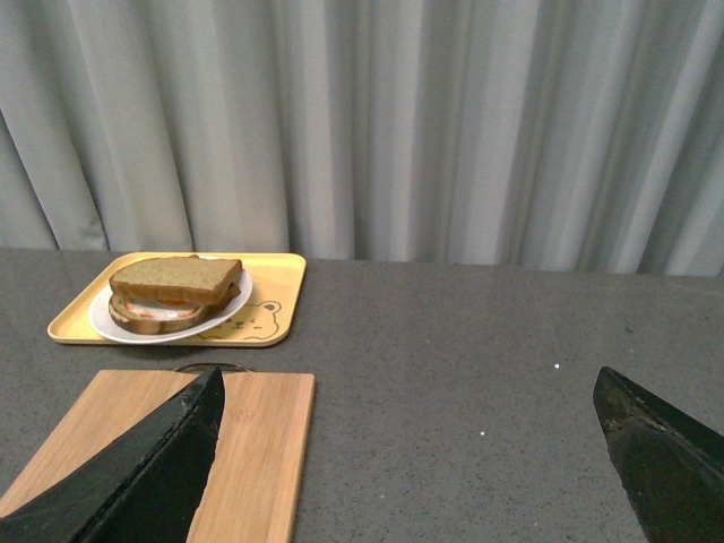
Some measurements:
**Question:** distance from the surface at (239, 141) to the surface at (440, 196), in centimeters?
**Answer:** roughly 31.5 cm

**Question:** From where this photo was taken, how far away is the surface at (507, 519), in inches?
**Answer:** roughly 14.2 in

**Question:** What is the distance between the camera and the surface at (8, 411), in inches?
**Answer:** roughly 18.2 in

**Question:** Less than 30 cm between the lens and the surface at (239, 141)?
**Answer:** no

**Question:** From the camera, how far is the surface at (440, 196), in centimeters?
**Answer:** roughly 71.3 cm

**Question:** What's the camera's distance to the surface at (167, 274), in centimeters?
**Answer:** roughly 56.2 cm

